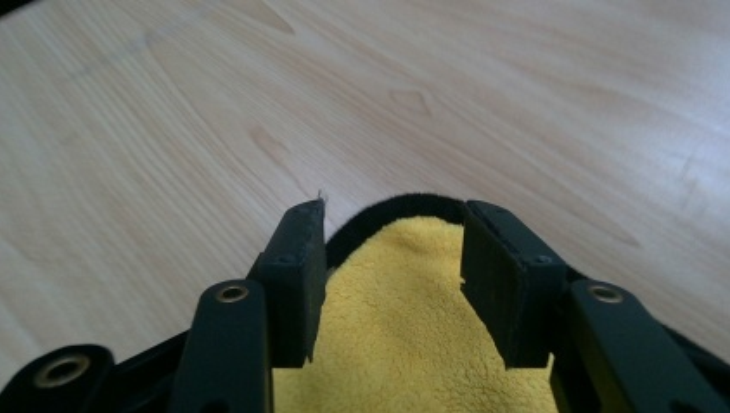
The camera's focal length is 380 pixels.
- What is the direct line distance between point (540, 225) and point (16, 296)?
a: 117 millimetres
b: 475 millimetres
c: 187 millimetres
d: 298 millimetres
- c
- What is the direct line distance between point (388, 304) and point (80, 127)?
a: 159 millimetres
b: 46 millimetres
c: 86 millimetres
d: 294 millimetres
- a
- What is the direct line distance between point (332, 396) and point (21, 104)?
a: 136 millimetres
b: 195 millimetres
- b
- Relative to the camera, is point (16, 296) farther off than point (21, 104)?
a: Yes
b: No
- b
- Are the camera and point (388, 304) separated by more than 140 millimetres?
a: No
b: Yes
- a
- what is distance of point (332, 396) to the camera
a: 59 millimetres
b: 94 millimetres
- b
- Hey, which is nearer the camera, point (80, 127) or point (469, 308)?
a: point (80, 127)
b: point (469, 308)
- b
